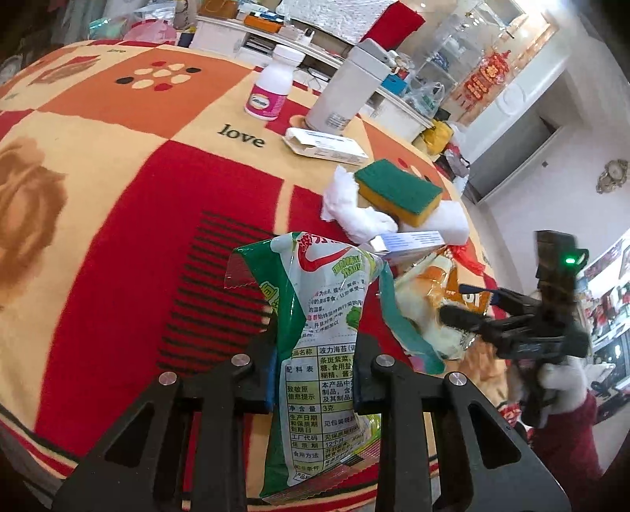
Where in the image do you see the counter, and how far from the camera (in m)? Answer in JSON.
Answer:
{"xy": [118, 197], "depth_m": 0.138}

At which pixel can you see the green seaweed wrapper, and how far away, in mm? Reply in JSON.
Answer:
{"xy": [315, 315], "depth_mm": 92}

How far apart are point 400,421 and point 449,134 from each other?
2019 mm

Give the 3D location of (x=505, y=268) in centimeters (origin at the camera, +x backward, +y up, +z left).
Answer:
(-222.3, -13.3, -231.1)

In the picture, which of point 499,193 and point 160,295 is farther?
point 499,193

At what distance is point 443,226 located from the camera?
25.4 cm

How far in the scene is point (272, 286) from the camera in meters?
0.103

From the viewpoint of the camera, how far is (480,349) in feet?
0.851

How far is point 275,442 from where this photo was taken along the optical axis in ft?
0.246

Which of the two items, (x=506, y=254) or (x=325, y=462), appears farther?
(x=506, y=254)

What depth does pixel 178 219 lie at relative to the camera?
0.158 metres

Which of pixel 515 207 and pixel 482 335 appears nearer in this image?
pixel 482 335

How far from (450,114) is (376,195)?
84.47 inches

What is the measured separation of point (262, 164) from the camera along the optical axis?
0.235 metres

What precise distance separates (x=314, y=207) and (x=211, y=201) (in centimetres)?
10.1

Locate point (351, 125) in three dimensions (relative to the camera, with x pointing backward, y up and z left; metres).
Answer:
(-0.421, 0.257, -0.076)

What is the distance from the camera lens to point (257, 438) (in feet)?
0.362

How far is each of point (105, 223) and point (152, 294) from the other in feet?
0.221

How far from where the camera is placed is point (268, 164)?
0.783 feet
